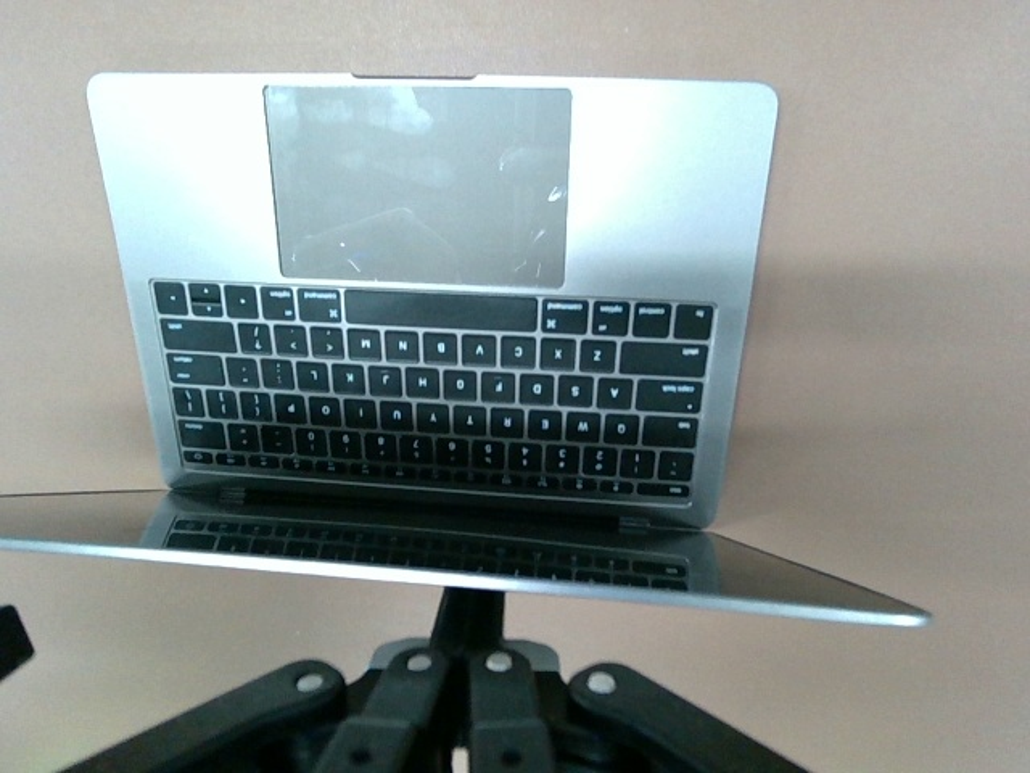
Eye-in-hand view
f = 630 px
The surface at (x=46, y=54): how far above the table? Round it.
It's 0 centimetres up.

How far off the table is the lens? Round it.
The camera is at 29 centimetres.

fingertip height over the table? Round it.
The tips are 16 centimetres up.

